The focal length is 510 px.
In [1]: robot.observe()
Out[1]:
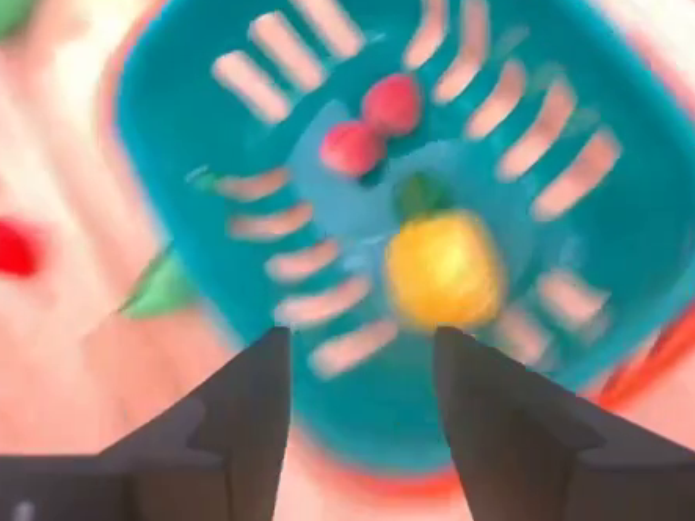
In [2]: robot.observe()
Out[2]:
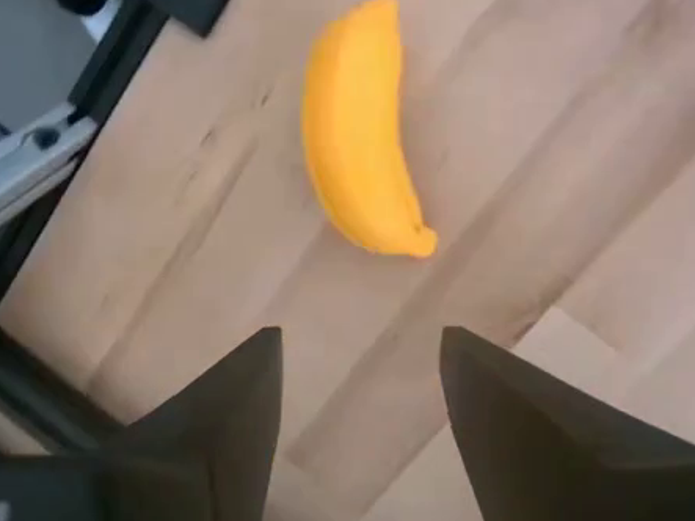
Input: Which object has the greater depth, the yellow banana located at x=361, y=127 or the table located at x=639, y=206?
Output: The table.
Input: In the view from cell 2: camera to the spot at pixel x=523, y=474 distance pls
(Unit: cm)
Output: Roughly 7.4 centimetres.
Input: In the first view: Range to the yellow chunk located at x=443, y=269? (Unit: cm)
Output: Roughly 21.5 centimetres.
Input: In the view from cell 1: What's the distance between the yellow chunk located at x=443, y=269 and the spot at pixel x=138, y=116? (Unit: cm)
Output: Roughly 14.9 centimetres.
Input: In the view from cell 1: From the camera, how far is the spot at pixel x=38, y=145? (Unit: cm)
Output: Roughly 35.2 centimetres.
